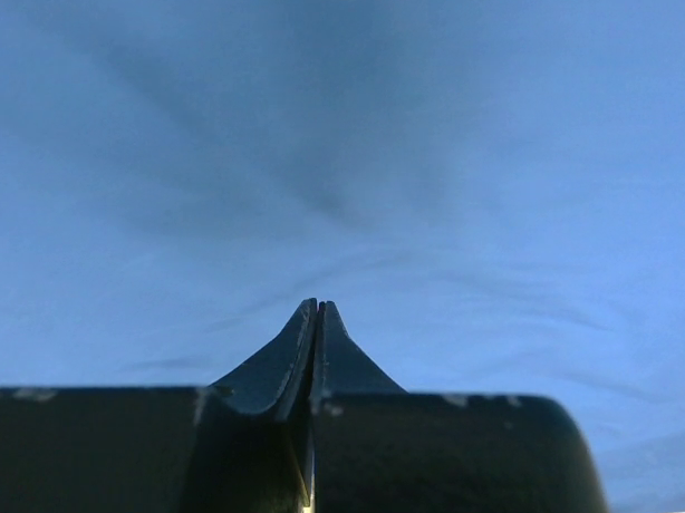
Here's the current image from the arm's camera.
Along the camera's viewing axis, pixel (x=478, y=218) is 16.8 centimetres out.
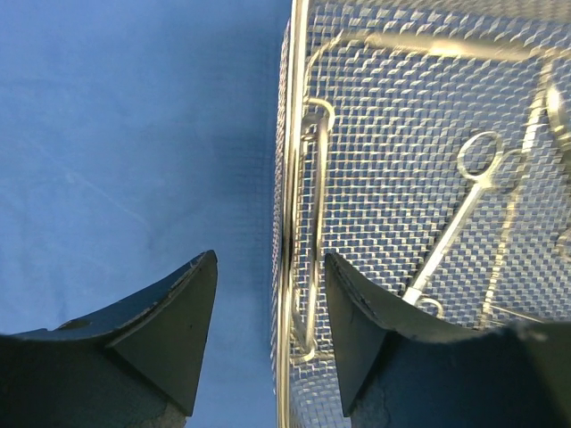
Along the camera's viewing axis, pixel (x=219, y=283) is 22.4 centimetres out.
